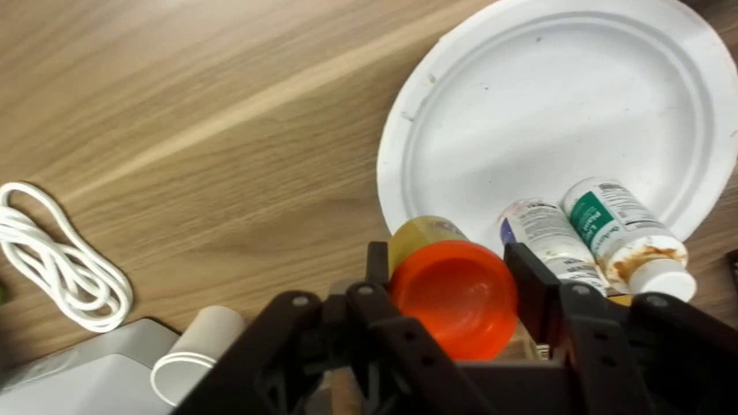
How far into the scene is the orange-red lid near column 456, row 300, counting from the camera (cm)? It's 15.7 centimetres away.
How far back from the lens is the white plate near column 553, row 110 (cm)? The camera is 26.8 centimetres from the white plate near column 553, row 110.
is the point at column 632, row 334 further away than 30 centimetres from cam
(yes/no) no
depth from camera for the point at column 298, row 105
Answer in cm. 27.7 centimetres or so.
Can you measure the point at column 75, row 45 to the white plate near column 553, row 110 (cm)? About 30.5 centimetres apart.
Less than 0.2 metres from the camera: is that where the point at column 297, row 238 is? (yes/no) no
